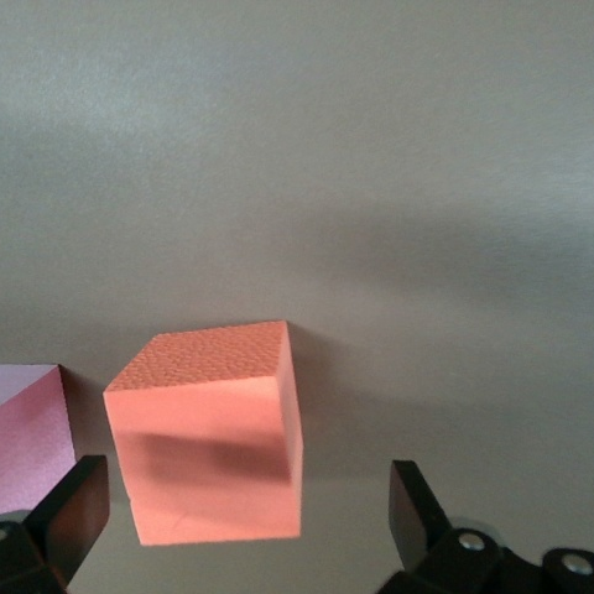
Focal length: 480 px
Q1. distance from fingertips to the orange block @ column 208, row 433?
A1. Estimated at 24mm.

